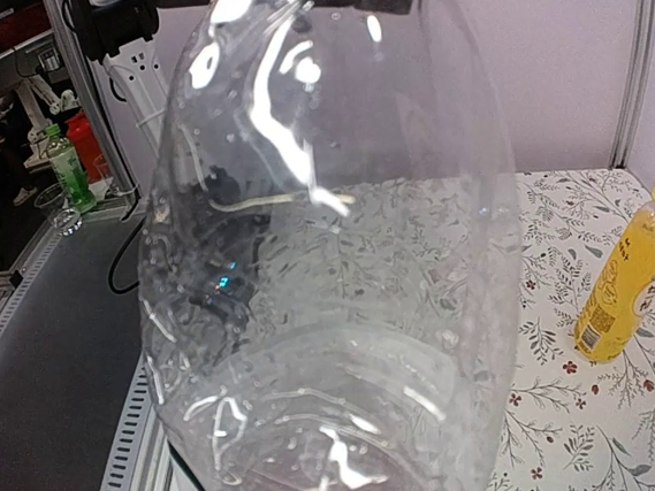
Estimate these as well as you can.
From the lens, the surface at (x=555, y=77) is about 0.580 metres away.
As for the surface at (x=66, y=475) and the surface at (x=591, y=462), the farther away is the surface at (x=66, y=475).
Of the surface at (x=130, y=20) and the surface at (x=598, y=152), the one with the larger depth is the surface at (x=598, y=152).
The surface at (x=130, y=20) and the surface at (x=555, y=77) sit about 0.677 metres from each other.
